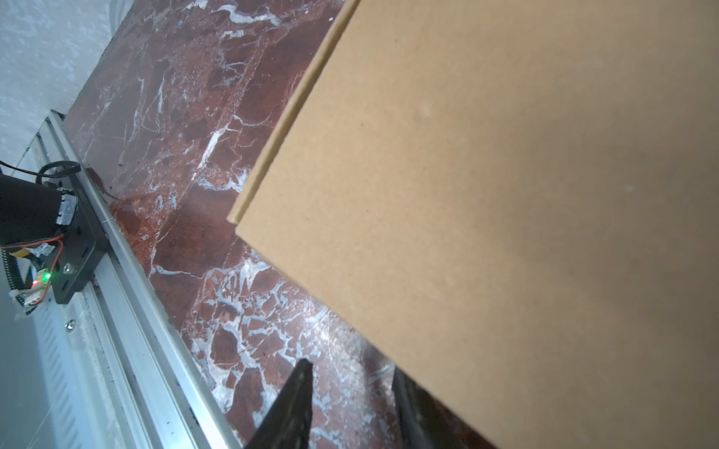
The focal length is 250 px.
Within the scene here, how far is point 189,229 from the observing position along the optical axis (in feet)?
0.659

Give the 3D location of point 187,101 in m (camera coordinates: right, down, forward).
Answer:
(-0.163, -0.116, 0.253)

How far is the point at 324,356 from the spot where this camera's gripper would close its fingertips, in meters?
0.037

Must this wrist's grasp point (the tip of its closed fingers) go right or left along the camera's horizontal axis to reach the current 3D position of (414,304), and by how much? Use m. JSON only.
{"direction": "right", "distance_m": 0.019}

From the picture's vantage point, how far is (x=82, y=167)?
0.322 m

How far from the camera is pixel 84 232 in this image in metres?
0.251

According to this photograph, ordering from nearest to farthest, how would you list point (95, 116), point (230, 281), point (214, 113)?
point (230, 281) < point (214, 113) < point (95, 116)

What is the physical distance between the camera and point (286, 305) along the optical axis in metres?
0.145

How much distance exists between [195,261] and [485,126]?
199 millimetres

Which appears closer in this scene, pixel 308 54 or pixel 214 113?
pixel 308 54

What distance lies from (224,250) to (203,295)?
0.032 meters

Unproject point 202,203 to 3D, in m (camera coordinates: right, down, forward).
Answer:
(-0.119, -0.016, 0.202)

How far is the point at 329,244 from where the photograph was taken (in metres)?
0.092

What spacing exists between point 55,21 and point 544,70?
69.0 centimetres

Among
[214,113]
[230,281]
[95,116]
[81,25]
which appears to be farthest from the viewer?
[81,25]

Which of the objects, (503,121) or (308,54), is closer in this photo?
(503,121)

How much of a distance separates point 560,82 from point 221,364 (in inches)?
7.95

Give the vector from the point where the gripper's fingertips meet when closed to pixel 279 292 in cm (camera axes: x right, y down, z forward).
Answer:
(-4.3, -1.4, 5.5)

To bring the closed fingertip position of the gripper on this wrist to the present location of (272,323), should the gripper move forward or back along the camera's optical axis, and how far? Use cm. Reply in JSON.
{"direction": "forward", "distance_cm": 5.1}

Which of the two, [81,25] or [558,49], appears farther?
[81,25]

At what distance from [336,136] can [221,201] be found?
0.443ft

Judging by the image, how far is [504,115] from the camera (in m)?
0.080

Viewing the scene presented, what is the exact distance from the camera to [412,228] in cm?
8.2

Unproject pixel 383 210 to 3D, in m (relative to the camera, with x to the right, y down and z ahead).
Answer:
(0.011, -0.005, 0.086)

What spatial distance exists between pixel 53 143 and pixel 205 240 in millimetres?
437

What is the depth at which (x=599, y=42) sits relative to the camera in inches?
2.88

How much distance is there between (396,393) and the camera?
95mm
